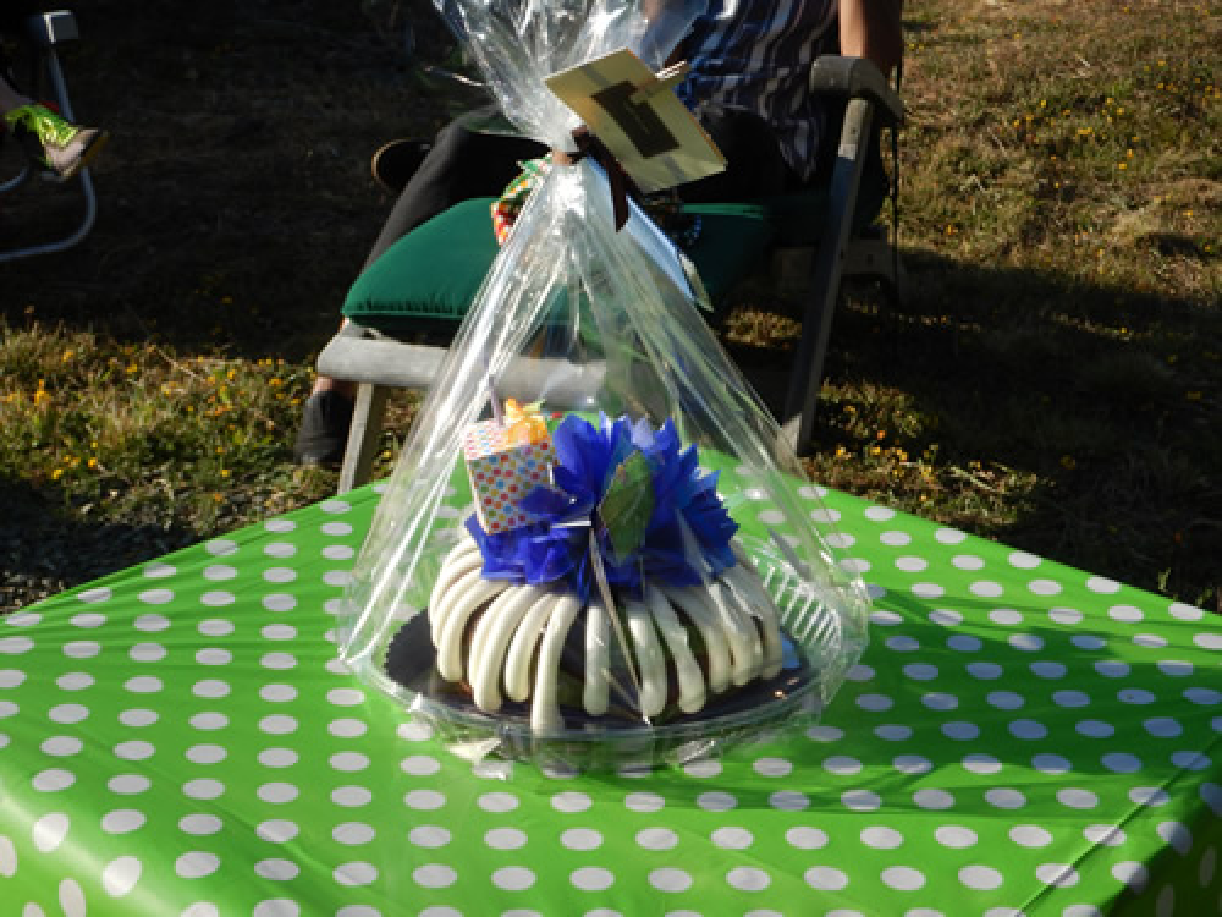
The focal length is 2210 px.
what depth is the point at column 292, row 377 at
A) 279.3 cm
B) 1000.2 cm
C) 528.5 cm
A
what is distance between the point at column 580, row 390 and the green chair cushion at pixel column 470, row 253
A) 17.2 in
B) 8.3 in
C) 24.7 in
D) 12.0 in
C
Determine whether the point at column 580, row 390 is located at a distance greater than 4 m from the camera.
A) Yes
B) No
B
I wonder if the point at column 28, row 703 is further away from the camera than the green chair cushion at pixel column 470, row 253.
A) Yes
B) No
B
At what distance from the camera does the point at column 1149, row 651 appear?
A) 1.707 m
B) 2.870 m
A
